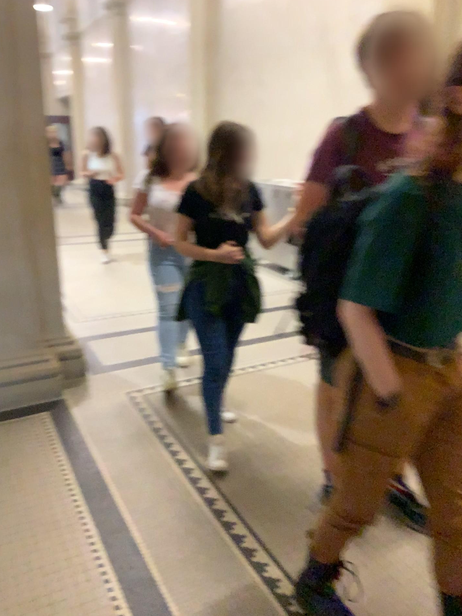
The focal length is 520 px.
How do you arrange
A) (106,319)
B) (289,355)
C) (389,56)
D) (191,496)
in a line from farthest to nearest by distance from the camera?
1. (106,319)
2. (289,355)
3. (191,496)
4. (389,56)

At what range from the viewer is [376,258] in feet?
3.63

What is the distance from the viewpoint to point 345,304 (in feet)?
4.03

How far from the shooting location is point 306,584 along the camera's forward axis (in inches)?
66.7

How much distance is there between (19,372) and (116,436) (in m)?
0.71

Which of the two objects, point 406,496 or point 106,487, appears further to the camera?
point 106,487

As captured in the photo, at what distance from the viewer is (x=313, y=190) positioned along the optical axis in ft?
5.58

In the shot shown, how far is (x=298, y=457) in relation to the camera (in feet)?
8.24

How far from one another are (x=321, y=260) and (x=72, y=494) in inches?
61.4

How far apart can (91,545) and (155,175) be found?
1.99 metres

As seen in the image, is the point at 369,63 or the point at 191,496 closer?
the point at 369,63

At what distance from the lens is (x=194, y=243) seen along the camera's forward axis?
7.84 ft

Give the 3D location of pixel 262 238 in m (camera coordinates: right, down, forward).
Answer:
(0.14, -0.32, 2.41)

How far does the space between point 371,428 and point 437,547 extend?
0.47m

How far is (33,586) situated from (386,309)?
1.50 m

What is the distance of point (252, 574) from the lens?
183 cm

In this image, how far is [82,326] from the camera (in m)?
4.13

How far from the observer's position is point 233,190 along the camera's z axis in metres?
2.31

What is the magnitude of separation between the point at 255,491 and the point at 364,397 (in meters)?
1.18

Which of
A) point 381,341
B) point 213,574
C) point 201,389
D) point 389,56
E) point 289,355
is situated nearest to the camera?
point 381,341

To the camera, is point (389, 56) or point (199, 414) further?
point (199, 414)

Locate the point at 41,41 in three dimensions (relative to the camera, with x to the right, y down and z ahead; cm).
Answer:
(-103, -145, 285)

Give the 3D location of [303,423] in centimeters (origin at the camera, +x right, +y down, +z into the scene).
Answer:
(39, 62, 282)
